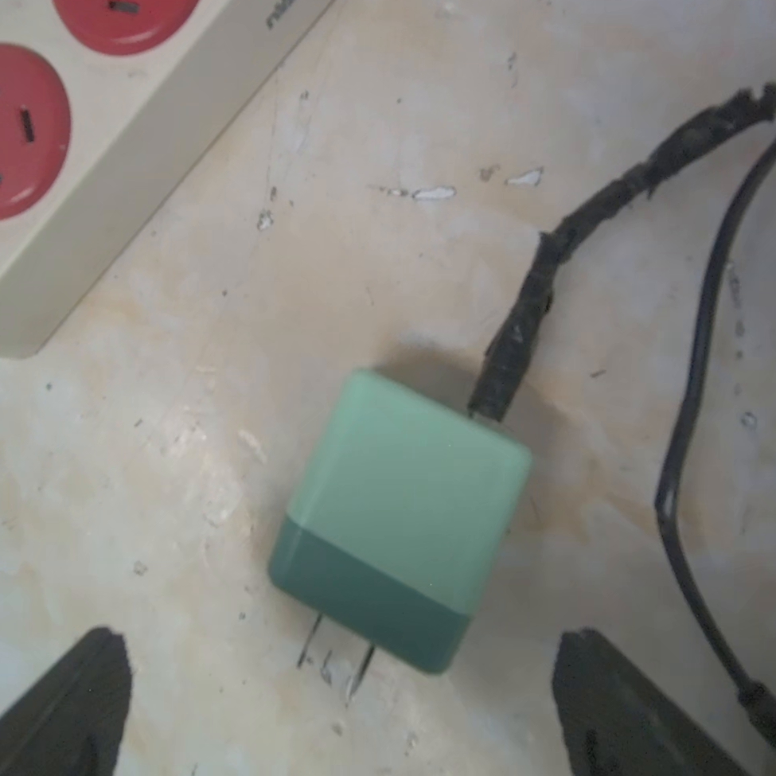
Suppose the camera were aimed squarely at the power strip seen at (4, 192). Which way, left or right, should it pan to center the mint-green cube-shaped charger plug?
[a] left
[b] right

[b]

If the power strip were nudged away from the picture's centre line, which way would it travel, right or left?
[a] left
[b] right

[a]

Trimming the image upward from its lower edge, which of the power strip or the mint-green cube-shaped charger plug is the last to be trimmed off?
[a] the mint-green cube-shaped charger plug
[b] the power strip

[b]

